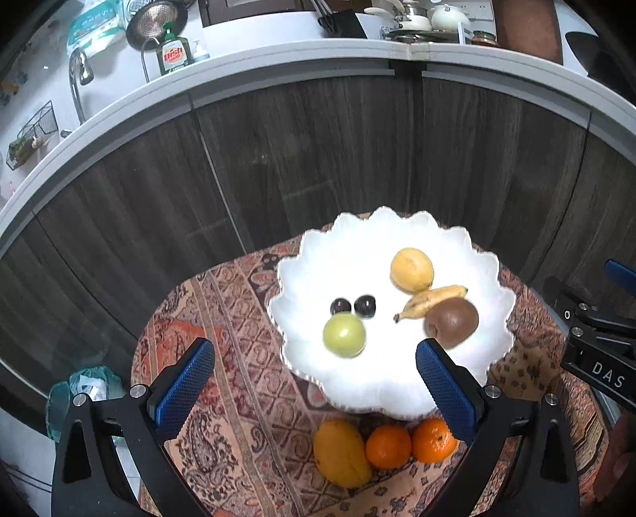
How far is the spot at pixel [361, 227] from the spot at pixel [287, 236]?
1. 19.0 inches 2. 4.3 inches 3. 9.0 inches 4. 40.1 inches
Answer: 3
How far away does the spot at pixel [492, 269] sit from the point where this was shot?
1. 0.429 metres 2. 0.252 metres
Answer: 2
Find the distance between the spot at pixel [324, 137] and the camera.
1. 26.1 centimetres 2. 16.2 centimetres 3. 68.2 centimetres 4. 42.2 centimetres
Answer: 4
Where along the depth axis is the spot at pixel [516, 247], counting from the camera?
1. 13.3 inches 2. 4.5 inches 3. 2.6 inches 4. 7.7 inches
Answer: 1
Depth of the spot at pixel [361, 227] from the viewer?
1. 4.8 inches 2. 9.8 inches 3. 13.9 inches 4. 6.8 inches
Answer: 3
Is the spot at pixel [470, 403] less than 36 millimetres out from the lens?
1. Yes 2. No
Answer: 2
